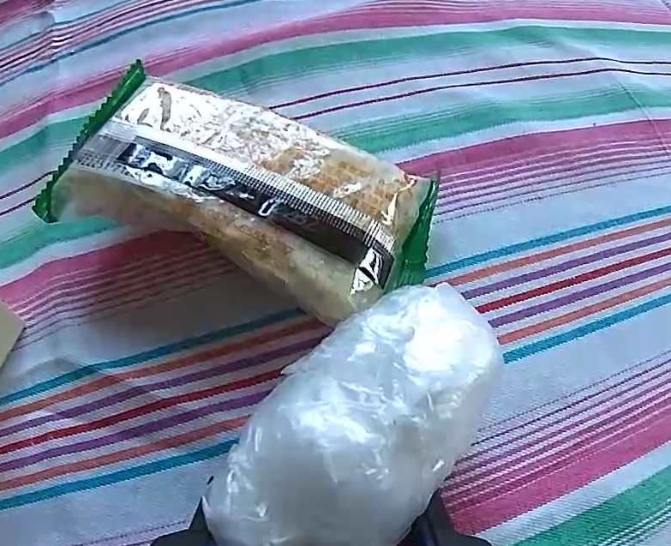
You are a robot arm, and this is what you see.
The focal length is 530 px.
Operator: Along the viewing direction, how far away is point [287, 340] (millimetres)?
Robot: ~139 mm
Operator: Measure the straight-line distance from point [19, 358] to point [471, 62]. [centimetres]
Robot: ~19.3 cm
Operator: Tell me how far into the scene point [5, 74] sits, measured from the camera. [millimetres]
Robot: ~196 mm
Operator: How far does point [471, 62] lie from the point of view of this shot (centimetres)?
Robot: ~19.5 cm
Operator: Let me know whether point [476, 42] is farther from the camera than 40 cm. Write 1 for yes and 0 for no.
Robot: 0
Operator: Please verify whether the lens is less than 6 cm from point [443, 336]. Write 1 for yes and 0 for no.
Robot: 0
